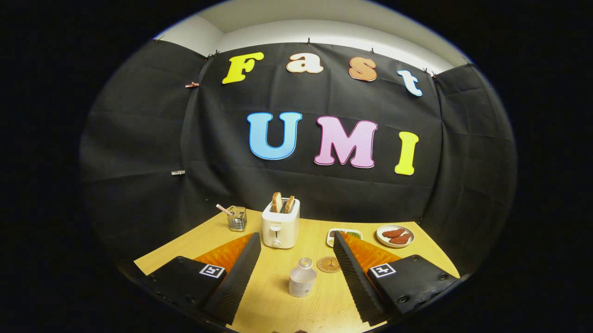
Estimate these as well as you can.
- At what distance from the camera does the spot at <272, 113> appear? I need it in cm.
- 79.9 centimetres
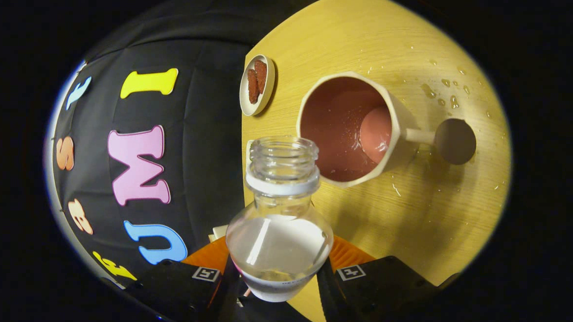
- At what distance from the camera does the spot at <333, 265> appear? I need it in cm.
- 7.8 centimetres
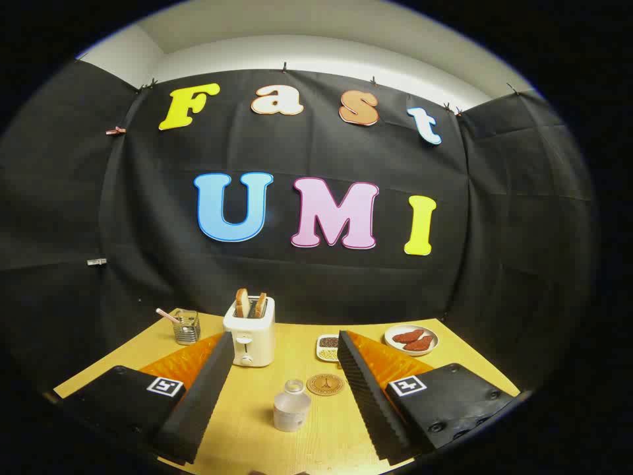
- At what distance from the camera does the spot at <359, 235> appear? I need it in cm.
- 87.3 centimetres
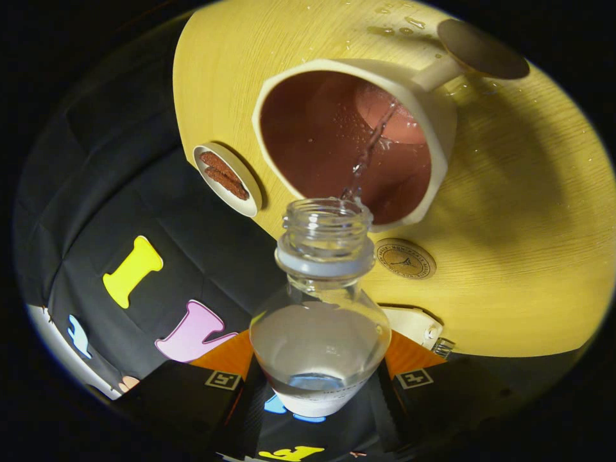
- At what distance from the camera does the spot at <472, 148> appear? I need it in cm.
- 10.3 centimetres
